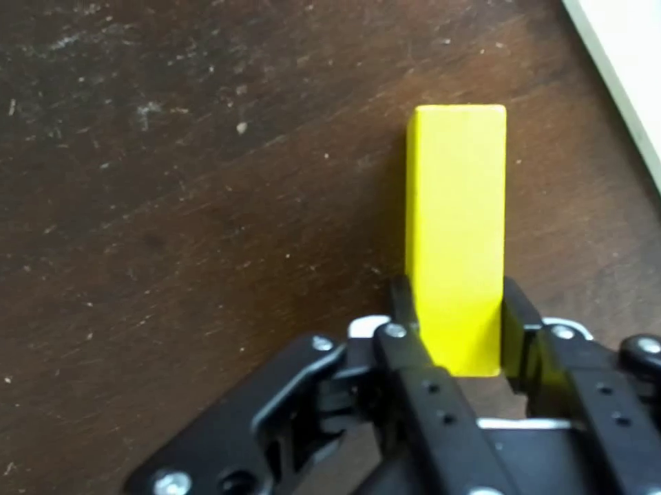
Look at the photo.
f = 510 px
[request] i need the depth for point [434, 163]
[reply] About 0.149m.
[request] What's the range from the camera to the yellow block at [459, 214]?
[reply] About 0.149m.
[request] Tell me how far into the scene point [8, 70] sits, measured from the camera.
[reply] About 0.164m.
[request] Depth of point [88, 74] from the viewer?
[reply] About 0.167m.
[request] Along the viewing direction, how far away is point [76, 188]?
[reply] About 0.167m.
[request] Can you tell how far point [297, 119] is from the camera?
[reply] About 0.173m.
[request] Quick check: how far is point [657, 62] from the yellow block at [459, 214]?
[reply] About 0.102m.
